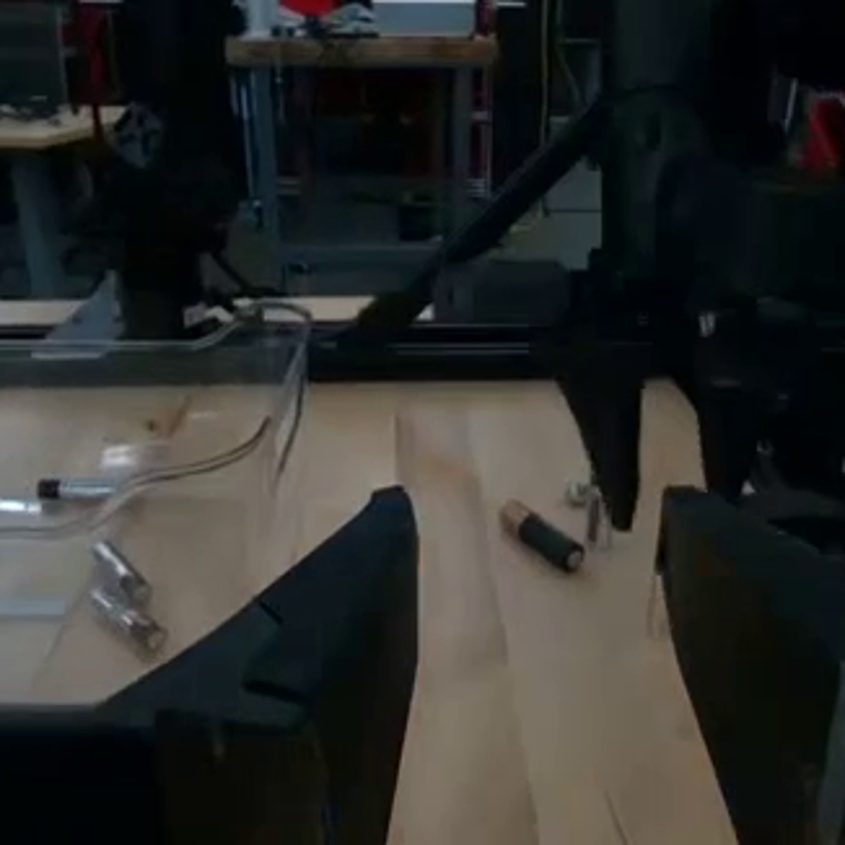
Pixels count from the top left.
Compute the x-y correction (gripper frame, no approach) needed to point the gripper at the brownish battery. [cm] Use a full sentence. Depth aside, aligning with the brownish battery needs a move of 3.2 cm right and 14.9 cm down.
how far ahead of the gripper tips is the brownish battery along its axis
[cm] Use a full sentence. The approach-axis offset between the TCP and the brownish battery is 25.4 cm.
